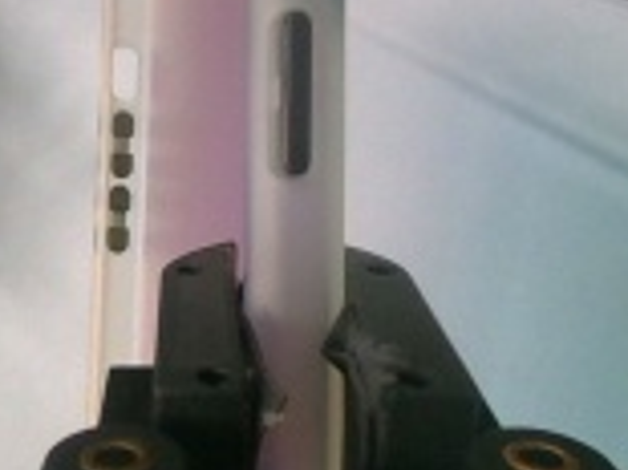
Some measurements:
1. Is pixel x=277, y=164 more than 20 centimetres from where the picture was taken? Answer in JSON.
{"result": false}
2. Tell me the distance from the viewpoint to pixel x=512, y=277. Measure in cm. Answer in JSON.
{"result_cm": 23.9}
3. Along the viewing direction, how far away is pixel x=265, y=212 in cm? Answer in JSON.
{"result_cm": 9.0}
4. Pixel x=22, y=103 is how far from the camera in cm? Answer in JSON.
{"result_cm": 34.5}
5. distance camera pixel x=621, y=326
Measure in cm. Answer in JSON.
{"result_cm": 22.4}
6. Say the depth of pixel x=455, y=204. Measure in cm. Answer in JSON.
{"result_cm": 25.2}
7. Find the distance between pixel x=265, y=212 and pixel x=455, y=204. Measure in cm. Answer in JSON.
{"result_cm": 16.8}
